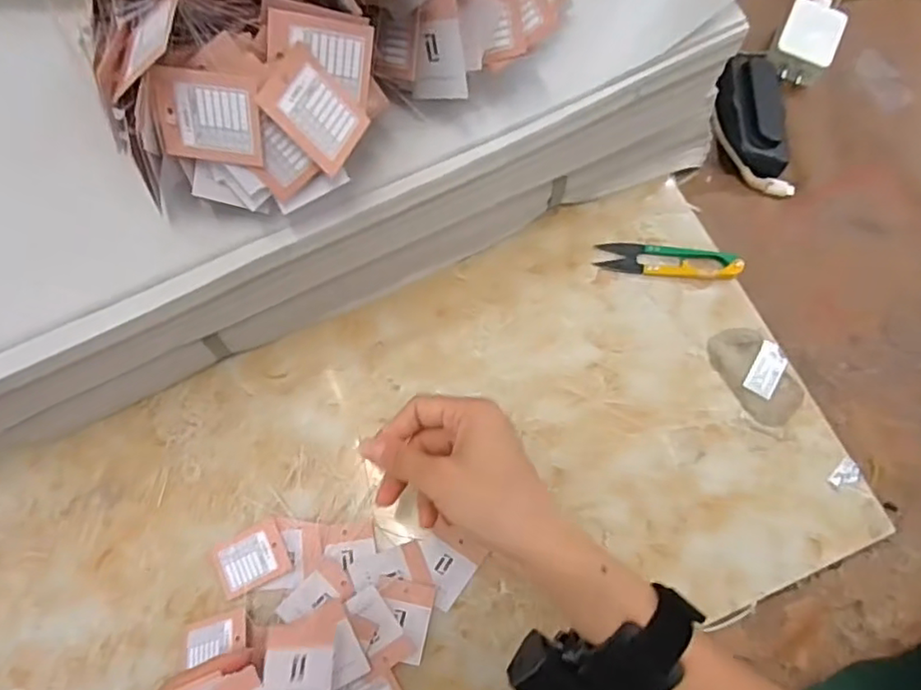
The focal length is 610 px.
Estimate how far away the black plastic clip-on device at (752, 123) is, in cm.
48.7
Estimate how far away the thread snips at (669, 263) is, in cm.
45.3
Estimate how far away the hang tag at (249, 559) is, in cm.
41.7
